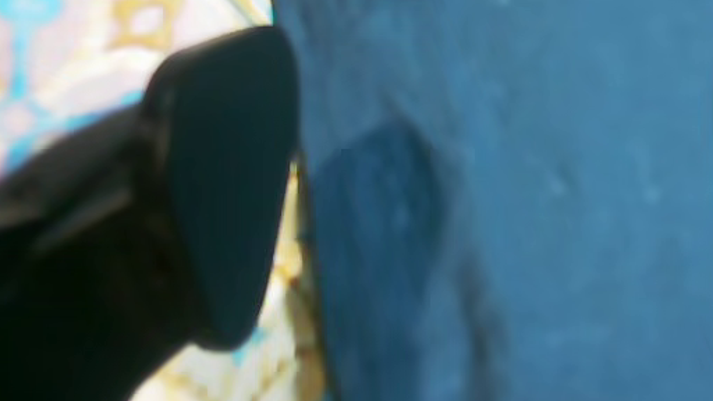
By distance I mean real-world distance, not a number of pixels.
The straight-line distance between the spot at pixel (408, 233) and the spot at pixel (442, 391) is 0.041 m.
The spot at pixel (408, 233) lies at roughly 0.195 m from the camera.
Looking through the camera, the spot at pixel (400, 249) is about 0.193 m away.
